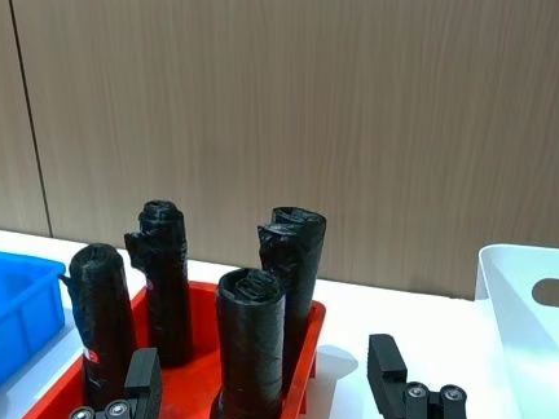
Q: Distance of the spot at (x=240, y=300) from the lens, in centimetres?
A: Maybe 30.6 centimetres.
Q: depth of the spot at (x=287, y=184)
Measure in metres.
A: Approximately 0.615 metres.
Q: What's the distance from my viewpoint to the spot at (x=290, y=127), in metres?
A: About 0.587 metres.
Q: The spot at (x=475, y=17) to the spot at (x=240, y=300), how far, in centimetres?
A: approx 37.1 centimetres
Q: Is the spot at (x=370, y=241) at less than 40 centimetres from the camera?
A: no
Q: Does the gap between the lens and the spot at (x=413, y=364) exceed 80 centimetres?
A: no
